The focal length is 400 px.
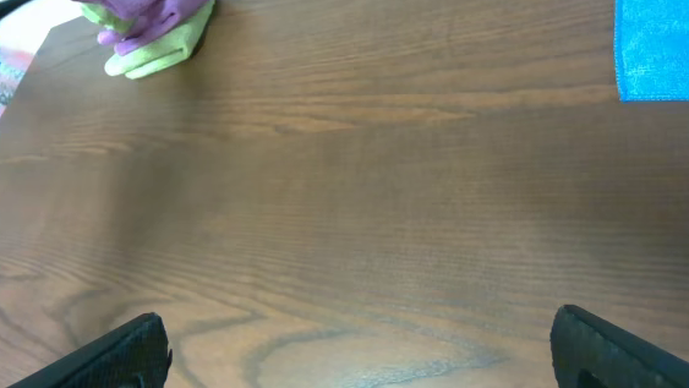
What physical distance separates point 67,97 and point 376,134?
2.080 feet

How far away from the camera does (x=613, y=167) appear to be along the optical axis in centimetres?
25.6

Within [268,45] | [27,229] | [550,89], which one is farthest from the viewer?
[27,229]

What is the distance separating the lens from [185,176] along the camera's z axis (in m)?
0.459

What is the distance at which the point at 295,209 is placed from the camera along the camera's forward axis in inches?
14.41

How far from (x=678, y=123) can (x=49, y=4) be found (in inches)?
47.47

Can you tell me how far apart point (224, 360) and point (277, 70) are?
0.308m

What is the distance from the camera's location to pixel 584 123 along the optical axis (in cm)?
27.5

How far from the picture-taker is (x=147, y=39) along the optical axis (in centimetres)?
55.2

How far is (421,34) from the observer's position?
37.5 centimetres

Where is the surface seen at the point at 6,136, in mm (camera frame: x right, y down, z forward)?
(-654, -111, 771)

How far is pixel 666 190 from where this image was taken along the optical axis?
23.7 centimetres

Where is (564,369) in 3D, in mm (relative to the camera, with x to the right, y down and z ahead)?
(48, 38, 85)

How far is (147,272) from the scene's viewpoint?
427mm

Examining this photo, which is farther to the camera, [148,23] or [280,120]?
[148,23]

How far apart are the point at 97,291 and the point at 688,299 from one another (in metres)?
0.533

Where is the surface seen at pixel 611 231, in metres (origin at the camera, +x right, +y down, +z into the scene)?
(0.166, 0.024, 0.243)

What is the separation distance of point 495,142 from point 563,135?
4.7 centimetres

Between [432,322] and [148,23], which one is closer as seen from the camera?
[432,322]

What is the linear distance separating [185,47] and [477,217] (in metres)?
0.457

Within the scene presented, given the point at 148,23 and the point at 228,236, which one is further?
the point at 148,23

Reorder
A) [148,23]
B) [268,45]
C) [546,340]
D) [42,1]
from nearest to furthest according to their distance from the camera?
[546,340] → [268,45] → [148,23] → [42,1]

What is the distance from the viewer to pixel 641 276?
0.227 m
